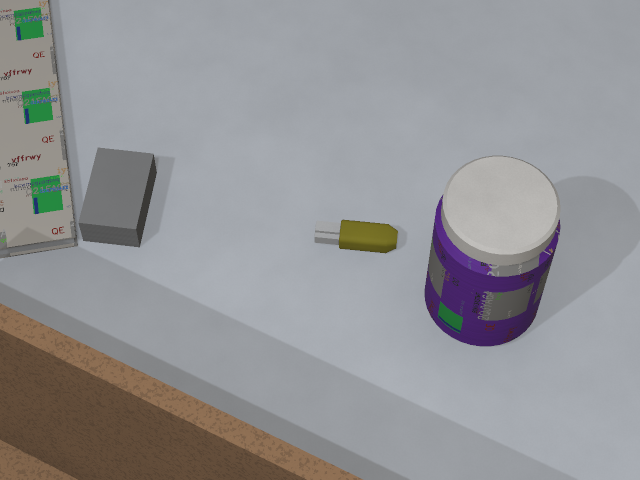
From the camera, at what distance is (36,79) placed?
886mm

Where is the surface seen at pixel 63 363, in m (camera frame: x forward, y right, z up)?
(0.610, -0.113, -0.054)

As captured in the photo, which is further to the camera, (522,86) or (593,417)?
(522,86)

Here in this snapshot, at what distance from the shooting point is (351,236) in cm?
82.3

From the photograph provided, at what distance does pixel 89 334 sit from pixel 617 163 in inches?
13.50

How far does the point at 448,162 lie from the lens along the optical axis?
0.868 meters

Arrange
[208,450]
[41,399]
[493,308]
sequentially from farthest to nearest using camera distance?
[493,308] → [41,399] → [208,450]

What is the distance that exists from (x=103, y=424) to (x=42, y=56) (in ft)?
1.075

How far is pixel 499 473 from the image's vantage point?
29.95 inches

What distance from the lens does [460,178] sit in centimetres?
73.2

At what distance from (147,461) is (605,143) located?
37.6 cm

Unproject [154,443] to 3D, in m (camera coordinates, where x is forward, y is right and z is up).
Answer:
(0.639, -0.076, -0.094)

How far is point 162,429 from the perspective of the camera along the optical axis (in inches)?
24.29

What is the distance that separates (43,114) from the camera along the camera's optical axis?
2.860 ft

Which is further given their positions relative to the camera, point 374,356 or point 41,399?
point 374,356

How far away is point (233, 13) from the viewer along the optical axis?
929mm

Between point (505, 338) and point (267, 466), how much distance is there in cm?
24.2
